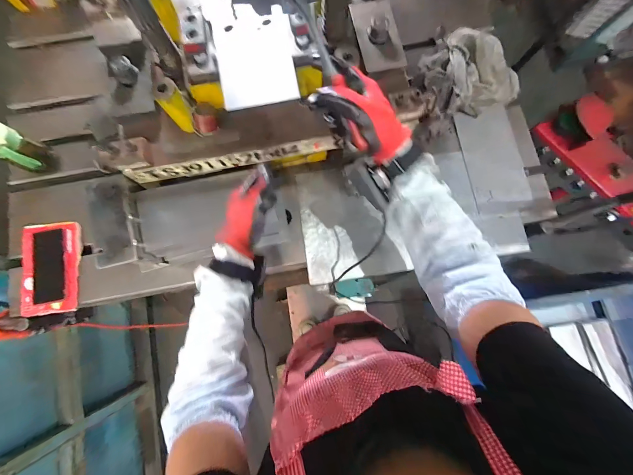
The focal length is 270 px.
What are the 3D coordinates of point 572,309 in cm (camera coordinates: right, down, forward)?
(121.8, 34.3, 128.9)

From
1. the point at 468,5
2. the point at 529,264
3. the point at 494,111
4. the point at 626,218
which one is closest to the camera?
the point at 494,111

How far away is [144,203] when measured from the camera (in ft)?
1.730

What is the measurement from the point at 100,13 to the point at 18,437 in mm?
1194

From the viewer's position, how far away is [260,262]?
0.433m

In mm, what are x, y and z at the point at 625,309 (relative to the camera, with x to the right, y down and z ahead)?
(1274, 299, 1117)

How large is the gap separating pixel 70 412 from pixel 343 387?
1231 millimetres

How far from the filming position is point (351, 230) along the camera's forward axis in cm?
67.5

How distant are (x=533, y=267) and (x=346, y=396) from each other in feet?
5.220

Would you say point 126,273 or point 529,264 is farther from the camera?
point 529,264

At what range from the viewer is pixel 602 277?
3.891 feet

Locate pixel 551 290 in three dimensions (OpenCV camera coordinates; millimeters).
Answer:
(1171, 267, 1355)

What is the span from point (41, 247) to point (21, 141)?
0.228 metres

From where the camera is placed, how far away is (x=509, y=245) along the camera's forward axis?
0.614m

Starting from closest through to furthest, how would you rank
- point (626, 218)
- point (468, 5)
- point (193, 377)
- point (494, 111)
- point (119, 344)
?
point (193, 377) → point (494, 111) → point (468, 5) → point (626, 218) → point (119, 344)

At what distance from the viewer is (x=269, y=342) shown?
1336 millimetres

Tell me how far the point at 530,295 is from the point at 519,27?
55.31 inches

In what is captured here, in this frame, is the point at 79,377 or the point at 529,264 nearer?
the point at 79,377

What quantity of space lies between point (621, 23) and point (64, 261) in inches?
120.86

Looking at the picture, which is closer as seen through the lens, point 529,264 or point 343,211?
point 343,211

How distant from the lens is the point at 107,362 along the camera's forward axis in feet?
3.830

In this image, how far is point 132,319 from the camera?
139.6 cm

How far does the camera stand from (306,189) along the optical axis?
63.6 cm
